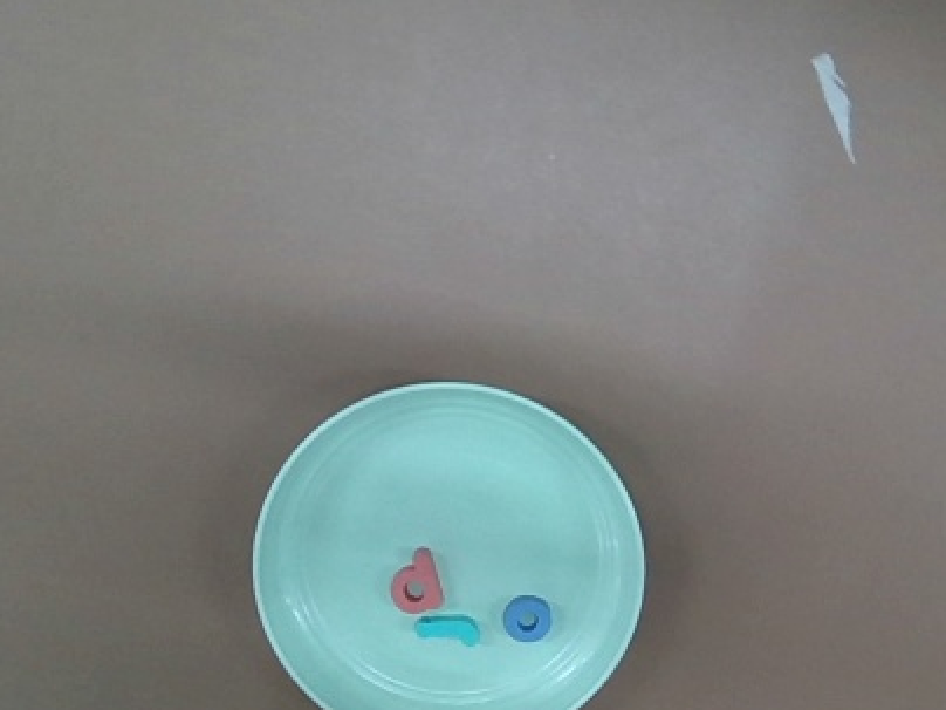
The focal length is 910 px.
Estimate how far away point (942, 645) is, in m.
0.502
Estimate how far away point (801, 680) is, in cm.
50.2
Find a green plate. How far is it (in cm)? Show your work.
Position in the image: (462, 472)
Endpoints: (254, 568), (645, 568)
Size in the image = 645 - 254 = 391 px
Actual size ~ 19.7 cm
Depth = focal length * actual size / size in the image = 910 * 19.7 / 391 = 45.8 cm
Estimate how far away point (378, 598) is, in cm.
48.0
